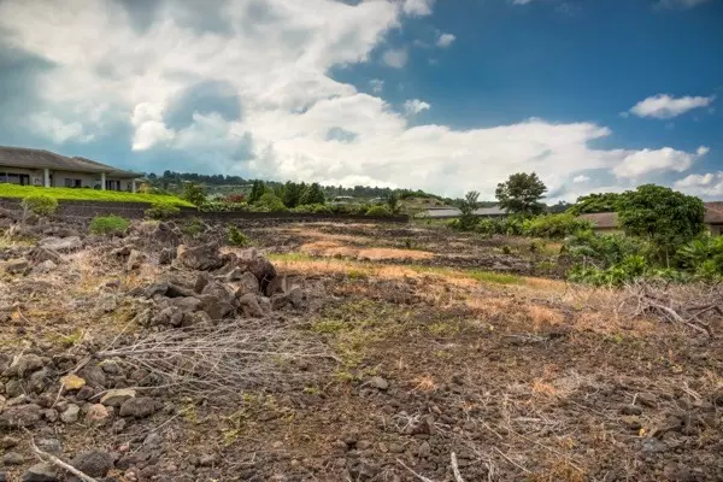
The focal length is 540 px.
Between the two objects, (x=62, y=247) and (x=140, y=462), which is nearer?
(x=140, y=462)

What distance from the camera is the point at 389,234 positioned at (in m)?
32.6

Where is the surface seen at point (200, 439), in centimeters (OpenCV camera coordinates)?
(-112, 138, 373)

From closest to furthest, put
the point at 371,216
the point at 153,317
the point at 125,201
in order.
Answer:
the point at 153,317 → the point at 125,201 → the point at 371,216

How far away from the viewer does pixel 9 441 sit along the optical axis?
137 inches

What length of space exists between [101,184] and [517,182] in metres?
43.1

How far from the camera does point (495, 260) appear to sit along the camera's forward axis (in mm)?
21375

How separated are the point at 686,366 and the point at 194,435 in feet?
17.8

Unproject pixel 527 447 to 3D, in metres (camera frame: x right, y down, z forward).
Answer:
(1.22, 1.52, 3.96)

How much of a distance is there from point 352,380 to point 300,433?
3.74 feet

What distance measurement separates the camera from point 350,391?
473 centimetres

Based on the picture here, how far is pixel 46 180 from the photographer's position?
115 feet

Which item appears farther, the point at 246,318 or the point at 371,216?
the point at 371,216

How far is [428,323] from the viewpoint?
7.45 meters

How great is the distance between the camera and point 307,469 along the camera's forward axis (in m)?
3.44

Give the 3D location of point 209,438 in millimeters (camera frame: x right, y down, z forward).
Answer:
(-1068, 1380, 3760)

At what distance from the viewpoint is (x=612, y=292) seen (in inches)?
403

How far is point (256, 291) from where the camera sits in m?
7.68

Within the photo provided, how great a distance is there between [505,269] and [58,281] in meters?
14.8

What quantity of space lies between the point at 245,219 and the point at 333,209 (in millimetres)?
14647

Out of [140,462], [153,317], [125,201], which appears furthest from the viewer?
[125,201]

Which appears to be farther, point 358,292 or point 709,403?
point 358,292

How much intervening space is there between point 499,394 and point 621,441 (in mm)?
1102
